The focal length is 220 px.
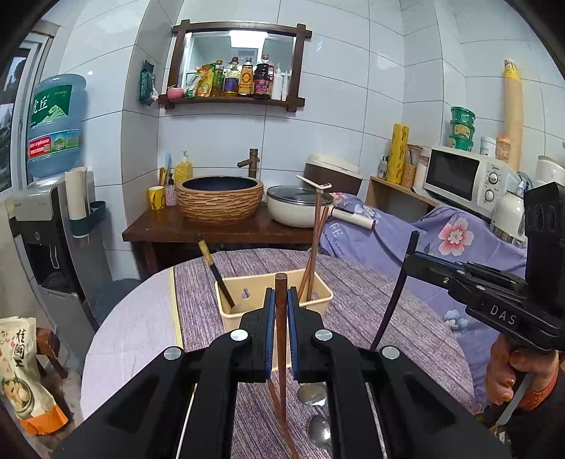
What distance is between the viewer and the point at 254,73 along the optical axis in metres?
0.840

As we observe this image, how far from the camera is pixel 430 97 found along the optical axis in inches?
33.14

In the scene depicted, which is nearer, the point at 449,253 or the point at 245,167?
the point at 449,253

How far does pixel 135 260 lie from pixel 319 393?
3.007ft

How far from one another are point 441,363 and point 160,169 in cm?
138.1

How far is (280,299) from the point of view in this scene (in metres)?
0.114

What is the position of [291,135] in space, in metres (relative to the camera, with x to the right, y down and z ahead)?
(0.053, -0.560, 1.098)

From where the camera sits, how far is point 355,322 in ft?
1.382

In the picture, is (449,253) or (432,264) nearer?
(432,264)

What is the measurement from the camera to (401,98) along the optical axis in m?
1.066

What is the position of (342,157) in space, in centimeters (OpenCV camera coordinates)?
(35.9, -47.8, 119.8)

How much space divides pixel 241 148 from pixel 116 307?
0.971 metres

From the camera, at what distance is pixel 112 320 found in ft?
1.058

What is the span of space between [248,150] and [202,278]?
82.3 centimetres

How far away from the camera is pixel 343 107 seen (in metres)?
1.065

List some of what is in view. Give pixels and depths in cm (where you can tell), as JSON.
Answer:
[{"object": "black-handled ladle", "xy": [214, 267], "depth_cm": 26.5}, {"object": "microwave", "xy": [463, 177], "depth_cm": 68.3}, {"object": "white lidded pot", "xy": [300, 208], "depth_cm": 79.7}, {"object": "wooden counter", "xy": [202, 228]}, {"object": "cream utensil holder", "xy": [320, 295]}, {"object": "water dispenser", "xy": [53, 230]}]

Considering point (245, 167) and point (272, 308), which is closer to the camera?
point (272, 308)

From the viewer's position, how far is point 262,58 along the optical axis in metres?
0.804
